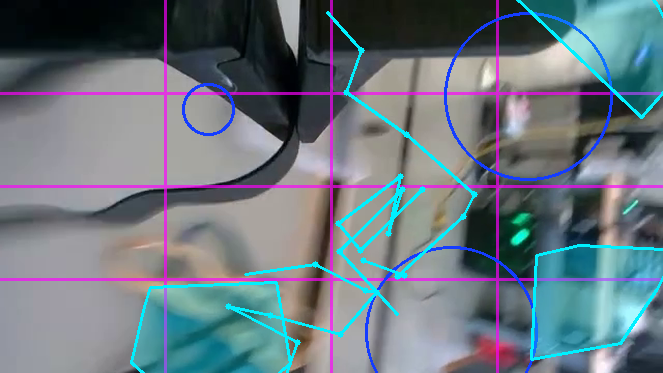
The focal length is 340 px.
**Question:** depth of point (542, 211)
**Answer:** 249 cm.

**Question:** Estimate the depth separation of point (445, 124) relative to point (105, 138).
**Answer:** 206 cm.

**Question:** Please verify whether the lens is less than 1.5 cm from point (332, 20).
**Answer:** No.

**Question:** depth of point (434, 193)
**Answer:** 226 cm.

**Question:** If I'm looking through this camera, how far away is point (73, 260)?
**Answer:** 26 cm.

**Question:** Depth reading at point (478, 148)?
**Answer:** 269 cm.

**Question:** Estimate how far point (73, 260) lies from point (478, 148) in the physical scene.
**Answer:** 283 cm.

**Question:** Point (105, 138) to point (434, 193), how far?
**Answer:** 218 cm.

